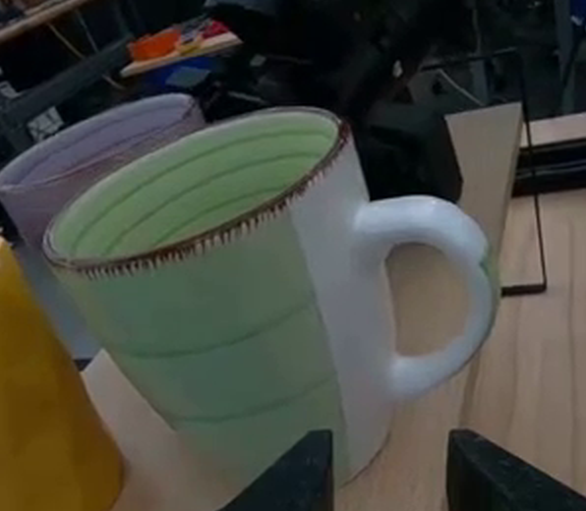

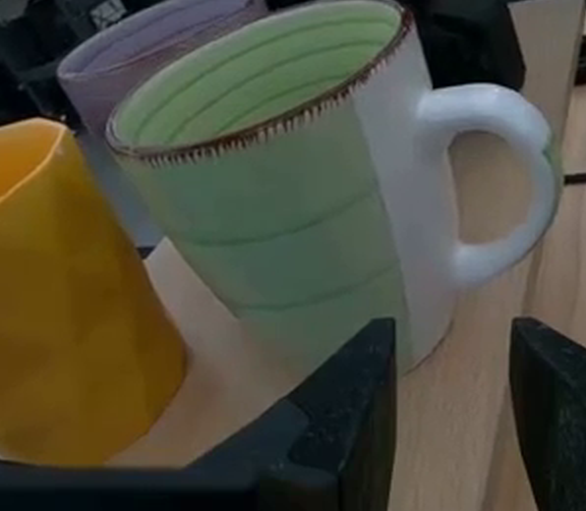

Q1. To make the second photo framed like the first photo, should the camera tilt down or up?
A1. up

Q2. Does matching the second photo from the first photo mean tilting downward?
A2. yes

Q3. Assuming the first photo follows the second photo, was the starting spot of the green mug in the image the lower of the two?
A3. no

